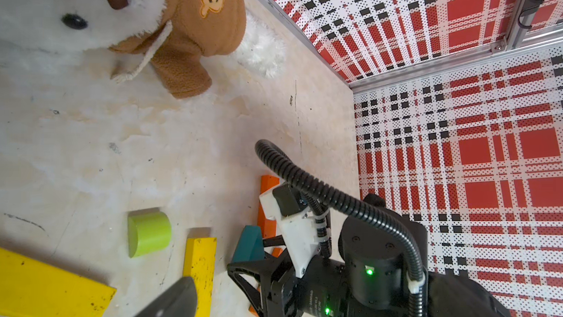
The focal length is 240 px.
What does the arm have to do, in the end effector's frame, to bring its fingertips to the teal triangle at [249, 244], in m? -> 0.084 m left, 0.159 m down, 0.172 m forward.
